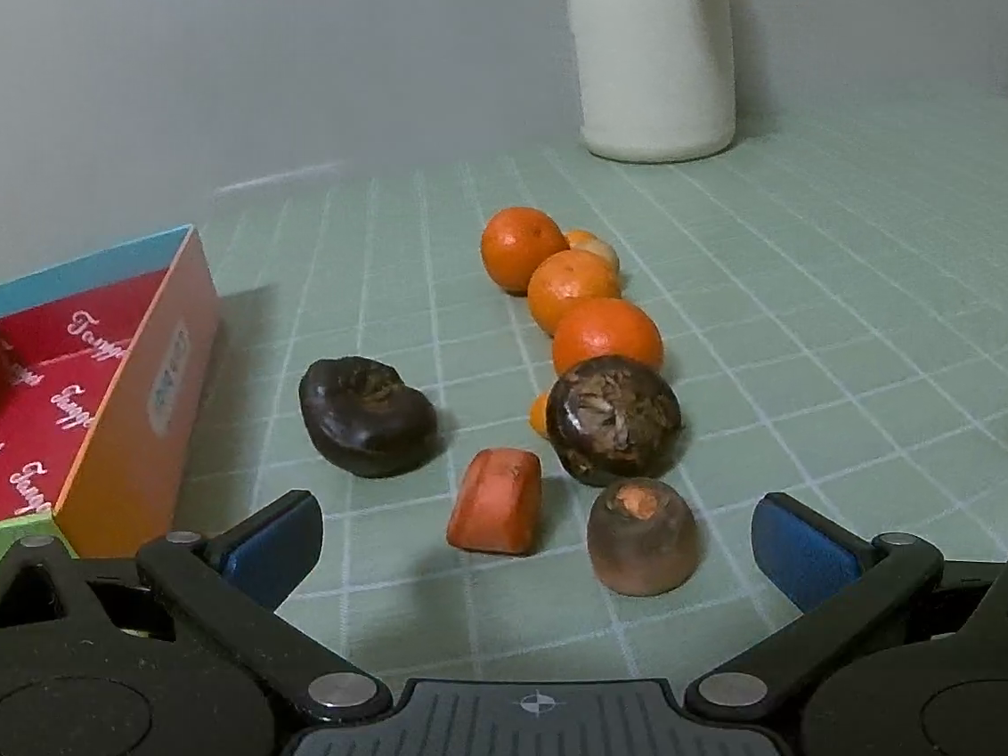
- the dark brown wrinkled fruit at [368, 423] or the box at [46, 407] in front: the dark brown wrinkled fruit
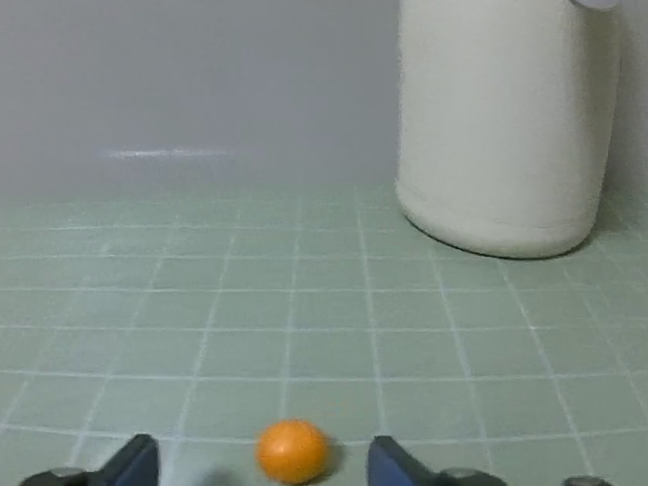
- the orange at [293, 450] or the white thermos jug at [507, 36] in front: the orange
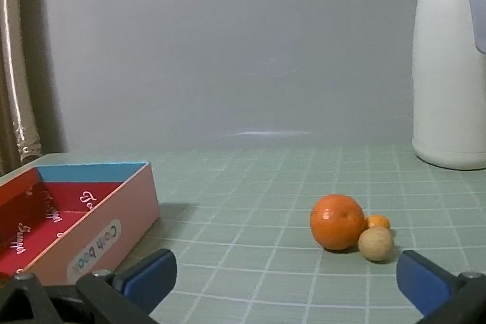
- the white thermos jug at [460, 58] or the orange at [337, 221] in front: the orange
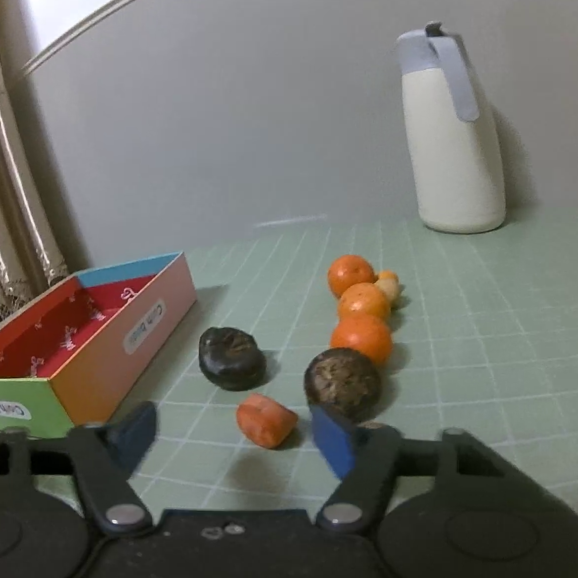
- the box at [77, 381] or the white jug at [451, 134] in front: the box
